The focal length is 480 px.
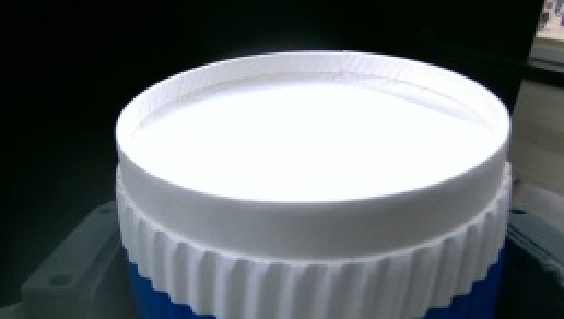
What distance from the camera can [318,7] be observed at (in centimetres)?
137.8

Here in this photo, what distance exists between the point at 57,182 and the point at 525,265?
4.139 feet

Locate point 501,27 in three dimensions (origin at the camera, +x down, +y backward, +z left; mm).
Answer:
(-345, -1294, -574)

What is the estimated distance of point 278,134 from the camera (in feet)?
0.234

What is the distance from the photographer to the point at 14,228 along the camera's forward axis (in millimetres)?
1181

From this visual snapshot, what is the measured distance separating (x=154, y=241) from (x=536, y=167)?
181.9cm

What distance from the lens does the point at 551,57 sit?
152.1 cm

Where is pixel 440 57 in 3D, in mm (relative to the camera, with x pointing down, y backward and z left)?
(-290, -1410, -454)

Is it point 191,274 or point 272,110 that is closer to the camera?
point 191,274

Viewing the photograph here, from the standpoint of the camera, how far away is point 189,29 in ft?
3.965

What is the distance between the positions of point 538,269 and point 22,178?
4.139 ft

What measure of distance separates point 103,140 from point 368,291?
122.8 cm

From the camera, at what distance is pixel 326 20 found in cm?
140.5

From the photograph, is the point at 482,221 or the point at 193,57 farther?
the point at 193,57

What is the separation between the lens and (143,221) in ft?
0.204

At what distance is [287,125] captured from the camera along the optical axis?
0.075m

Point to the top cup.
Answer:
(311, 263)

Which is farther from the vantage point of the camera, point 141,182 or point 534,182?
point 534,182
